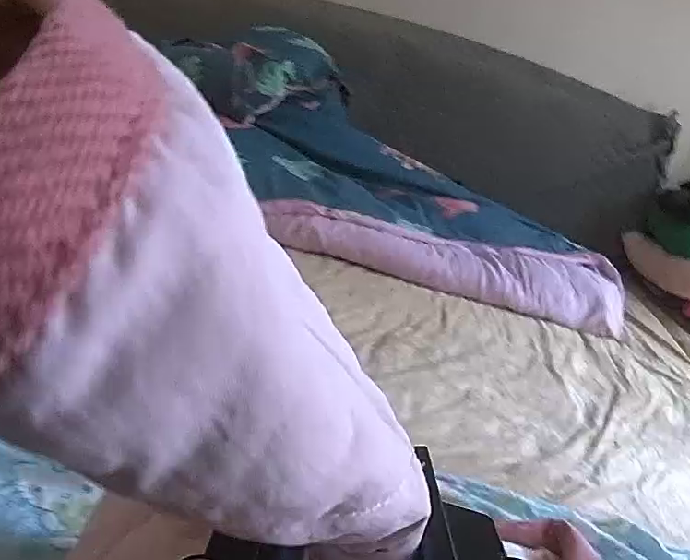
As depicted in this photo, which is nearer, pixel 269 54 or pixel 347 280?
pixel 347 280

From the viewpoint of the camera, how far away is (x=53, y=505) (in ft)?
1.341

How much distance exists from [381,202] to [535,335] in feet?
1.458

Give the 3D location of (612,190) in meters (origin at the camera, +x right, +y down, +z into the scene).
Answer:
(0.943, -0.332, 1.840)

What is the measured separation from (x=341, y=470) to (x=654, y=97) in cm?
236.4

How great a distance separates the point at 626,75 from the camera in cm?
192.7

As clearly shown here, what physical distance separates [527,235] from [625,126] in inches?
36.09

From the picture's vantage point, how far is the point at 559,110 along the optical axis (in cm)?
183.9

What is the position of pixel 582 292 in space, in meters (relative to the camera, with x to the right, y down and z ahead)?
(0.537, 0.022, 1.211)

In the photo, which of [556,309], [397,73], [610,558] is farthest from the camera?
[397,73]

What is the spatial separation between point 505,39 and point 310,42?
88.0 centimetres

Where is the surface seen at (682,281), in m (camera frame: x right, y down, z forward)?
(1.027, -0.014, 1.520)

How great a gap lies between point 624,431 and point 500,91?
135.9 centimetres

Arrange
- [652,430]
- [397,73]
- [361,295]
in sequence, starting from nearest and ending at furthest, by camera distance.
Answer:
1. [652,430]
2. [361,295]
3. [397,73]

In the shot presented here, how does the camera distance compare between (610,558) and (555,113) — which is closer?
(610,558)

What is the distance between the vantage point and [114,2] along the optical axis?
1.767m

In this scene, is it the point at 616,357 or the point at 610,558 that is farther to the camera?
the point at 616,357

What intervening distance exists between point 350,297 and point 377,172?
0.433m

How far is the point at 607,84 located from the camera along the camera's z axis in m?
1.945

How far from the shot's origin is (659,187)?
6.007 feet

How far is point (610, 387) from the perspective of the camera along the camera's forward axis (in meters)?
0.953

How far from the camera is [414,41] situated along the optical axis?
6.062 ft

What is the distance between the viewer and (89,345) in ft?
0.143
